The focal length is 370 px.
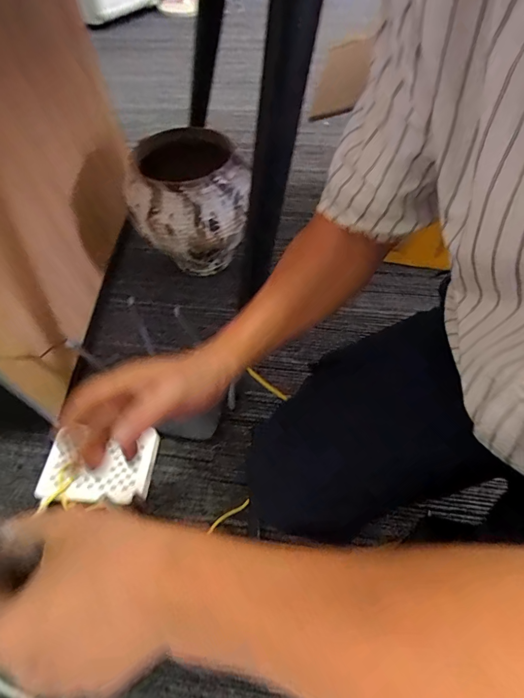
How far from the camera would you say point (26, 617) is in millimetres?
181

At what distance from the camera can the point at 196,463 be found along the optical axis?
0.70 m

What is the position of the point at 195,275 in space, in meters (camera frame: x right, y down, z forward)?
(-0.174, -0.193, 0.977)

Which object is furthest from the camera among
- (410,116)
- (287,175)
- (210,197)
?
(210,197)

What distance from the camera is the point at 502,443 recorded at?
0.27 metres

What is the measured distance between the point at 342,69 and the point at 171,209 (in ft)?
1.32

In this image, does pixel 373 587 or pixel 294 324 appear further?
pixel 294 324

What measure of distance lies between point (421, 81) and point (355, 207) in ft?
0.40

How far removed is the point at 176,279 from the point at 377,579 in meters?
0.92

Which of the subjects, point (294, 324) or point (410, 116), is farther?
point (294, 324)

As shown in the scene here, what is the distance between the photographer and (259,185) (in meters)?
0.51

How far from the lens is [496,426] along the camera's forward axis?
0.27m

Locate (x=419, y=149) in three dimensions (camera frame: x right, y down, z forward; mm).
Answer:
(118, -150, 281)

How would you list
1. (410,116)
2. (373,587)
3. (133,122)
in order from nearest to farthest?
(373,587), (410,116), (133,122)

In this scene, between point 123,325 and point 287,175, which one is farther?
point 123,325

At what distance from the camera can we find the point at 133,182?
0.77 meters

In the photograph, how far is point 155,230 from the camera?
774 millimetres

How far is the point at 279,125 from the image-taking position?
1.516ft

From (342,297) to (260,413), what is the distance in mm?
406

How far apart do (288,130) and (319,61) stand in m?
0.08

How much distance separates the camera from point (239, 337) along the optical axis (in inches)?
14.23

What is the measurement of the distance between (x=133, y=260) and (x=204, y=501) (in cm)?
66.4

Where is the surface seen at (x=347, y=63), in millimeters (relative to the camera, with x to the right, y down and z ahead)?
(106, -355, 465)
